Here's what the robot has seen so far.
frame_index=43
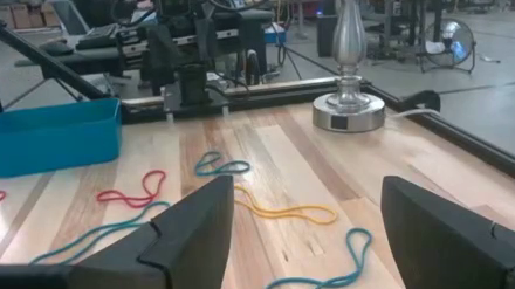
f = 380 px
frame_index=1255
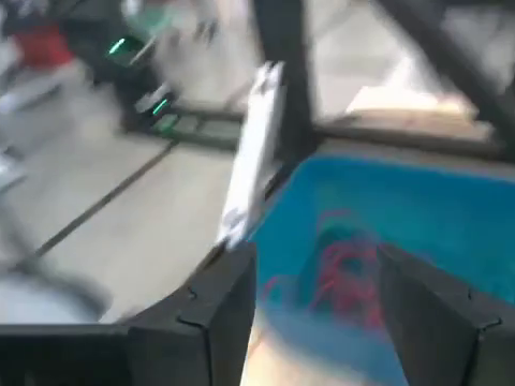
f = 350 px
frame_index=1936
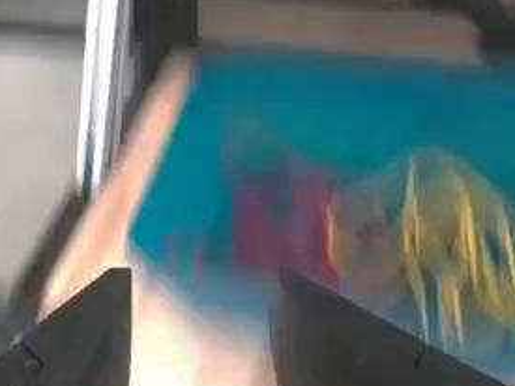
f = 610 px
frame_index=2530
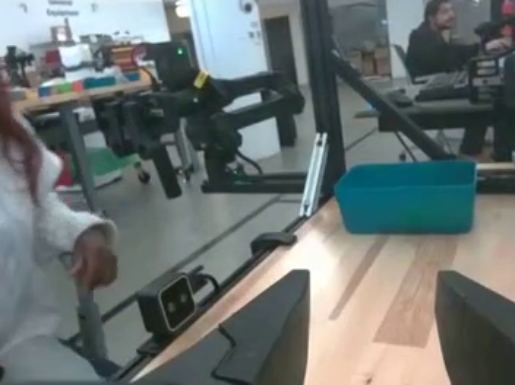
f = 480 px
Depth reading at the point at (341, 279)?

520 millimeters.

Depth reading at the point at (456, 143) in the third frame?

305 millimeters.

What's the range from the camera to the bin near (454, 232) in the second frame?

226 millimeters.

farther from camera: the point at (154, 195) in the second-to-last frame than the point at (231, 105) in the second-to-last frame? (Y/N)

N.

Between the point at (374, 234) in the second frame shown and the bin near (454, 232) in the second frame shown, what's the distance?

56 millimeters.

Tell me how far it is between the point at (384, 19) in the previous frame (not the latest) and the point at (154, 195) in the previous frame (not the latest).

197 millimeters.

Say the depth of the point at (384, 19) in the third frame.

386 millimeters.

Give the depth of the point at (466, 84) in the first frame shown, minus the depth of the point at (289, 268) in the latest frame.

2998 millimeters.

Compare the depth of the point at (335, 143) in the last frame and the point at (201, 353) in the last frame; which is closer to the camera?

The point at (201, 353) in the last frame.

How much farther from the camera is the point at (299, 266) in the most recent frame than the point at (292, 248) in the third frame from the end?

330 millimeters.

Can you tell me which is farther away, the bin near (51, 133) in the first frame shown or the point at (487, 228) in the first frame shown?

The bin near (51, 133) in the first frame shown.

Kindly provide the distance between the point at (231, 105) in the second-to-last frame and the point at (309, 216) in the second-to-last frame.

72 millimeters.

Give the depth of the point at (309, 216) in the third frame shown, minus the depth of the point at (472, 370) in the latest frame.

232 millimeters.

